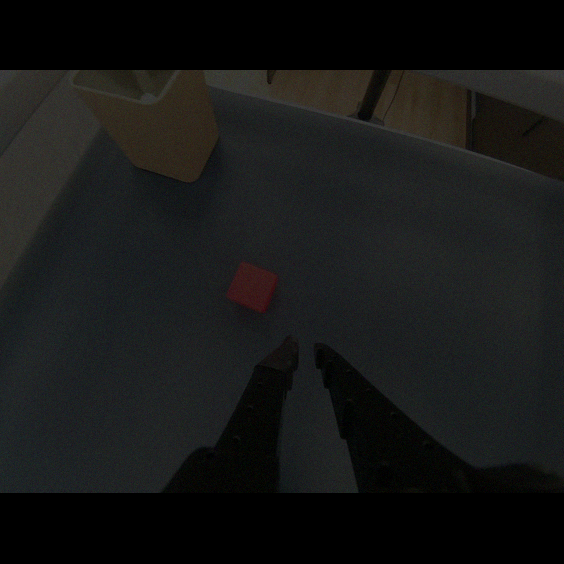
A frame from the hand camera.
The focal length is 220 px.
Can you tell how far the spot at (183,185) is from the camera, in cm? 30.5
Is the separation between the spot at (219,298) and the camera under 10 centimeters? No.
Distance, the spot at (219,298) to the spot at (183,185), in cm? 17.0
